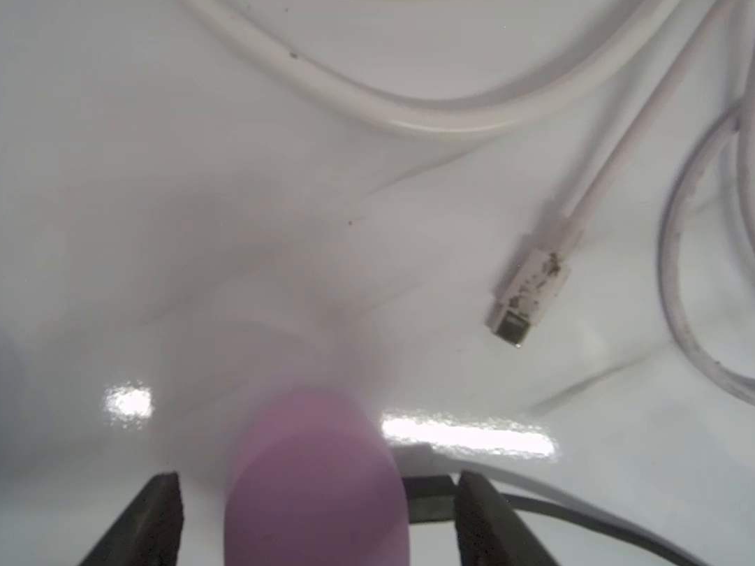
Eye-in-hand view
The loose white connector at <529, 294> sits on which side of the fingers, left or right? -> right
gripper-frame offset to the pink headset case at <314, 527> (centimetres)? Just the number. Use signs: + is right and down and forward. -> (-0.1, 0.1, -0.4)
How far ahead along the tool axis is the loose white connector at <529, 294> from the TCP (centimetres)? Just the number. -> 4.0
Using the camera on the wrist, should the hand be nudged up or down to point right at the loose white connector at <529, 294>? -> up
